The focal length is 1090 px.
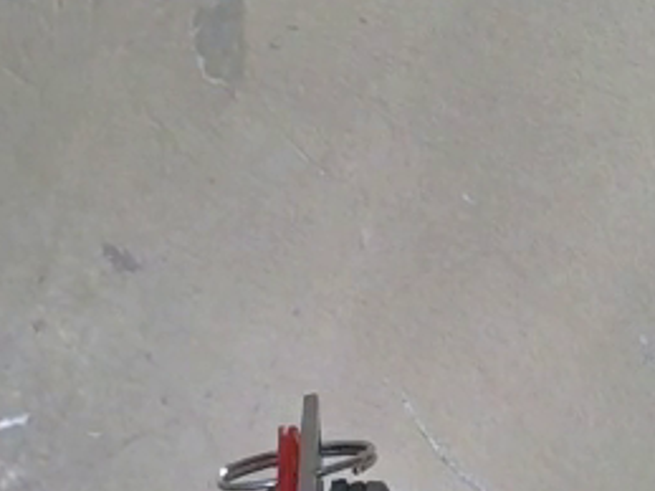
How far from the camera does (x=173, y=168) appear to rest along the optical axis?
11.30 inches

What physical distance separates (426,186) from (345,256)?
28 millimetres

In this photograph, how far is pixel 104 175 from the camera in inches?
11.39

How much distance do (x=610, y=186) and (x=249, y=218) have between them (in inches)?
3.66

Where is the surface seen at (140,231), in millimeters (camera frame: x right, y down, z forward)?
(-49, -3, 288)

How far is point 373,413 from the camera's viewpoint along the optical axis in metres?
0.28

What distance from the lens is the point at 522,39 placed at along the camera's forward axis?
27.6 cm

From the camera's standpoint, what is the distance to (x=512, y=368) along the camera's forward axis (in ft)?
0.91

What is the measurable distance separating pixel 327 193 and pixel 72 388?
0.09m

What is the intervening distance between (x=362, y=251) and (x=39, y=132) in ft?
0.30

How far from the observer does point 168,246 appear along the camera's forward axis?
0.943 feet

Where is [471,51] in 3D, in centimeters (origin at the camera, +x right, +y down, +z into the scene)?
(3.7, -4.9, 27.8)

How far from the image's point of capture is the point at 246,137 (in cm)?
28.5

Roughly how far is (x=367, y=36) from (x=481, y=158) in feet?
0.14

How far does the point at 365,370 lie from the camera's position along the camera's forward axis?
0.28 meters

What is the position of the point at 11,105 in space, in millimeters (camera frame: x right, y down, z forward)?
(-82, -36, 292)

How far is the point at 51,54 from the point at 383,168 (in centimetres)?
9.1

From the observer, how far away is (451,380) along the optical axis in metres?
0.28
